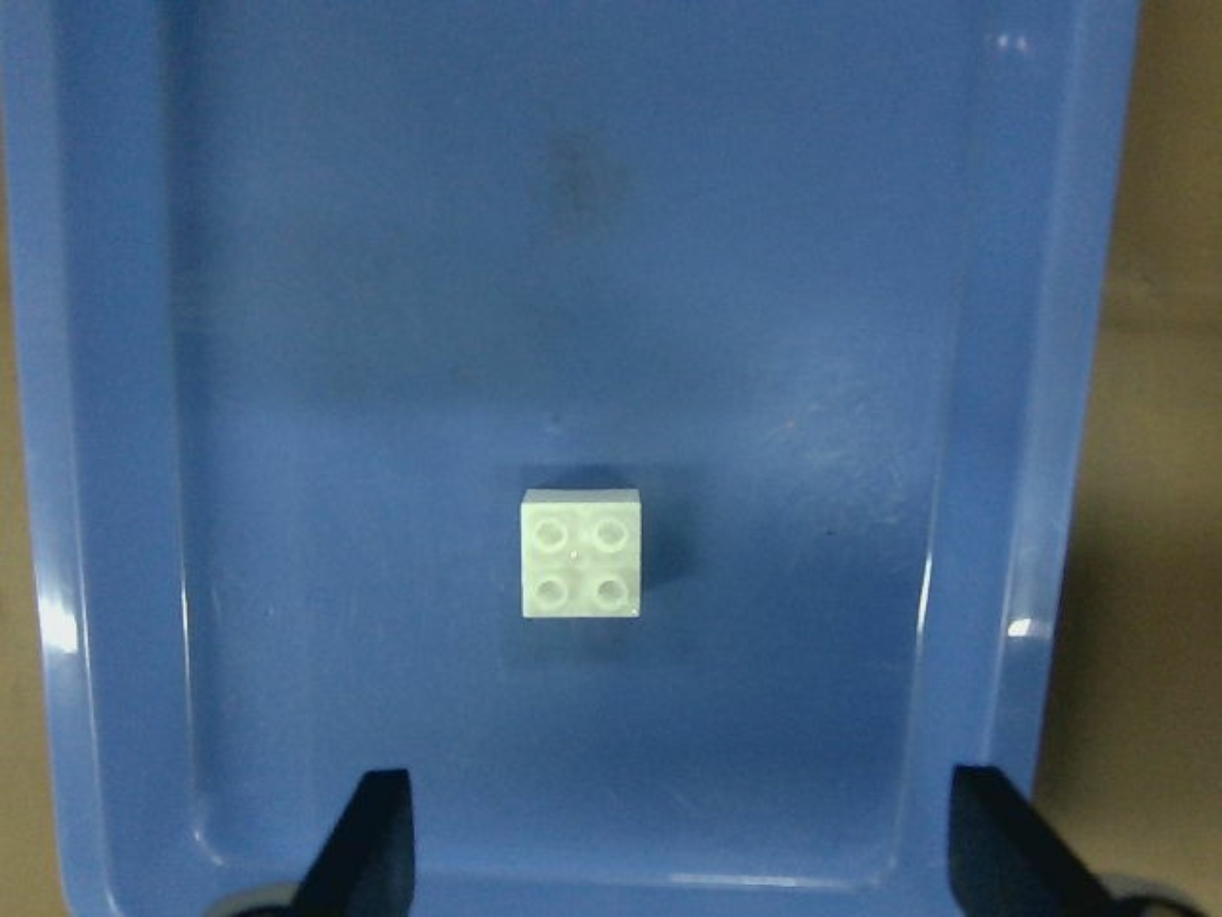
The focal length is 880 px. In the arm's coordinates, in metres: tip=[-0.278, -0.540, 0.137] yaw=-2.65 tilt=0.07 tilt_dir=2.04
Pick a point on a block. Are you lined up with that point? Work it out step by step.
Block: pixel (579, 533)
Spot straight below the gripper: (658, 590)
Offset right in the picture ≈ -0.022 m
Offset up in the picture ≈ 0.023 m
Picture right, in the arm's axes = (cos(yaw), sin(yaw)) = (cos(-2.65), sin(-2.65)) = (-0.882, -0.472)
Picture up, in the arm's axes = (-sin(yaw), cos(yaw)) = (0.472, -0.882)
Move = offset right · picture right + offset up · picture up = -0.022 · (-0.882, -0.472) + 0.023 · (0.472, -0.882) = (0.030, -0.010) m
Target = tip + move = (-0.278, -0.540) + (0.030, -0.010) = (-0.248, -0.550) m
Length of the move = √(0.030² + (-0.010)²) = 0.032 m
Lined up (within 0.02 m)? 0.032 ≥ 0.02, so no
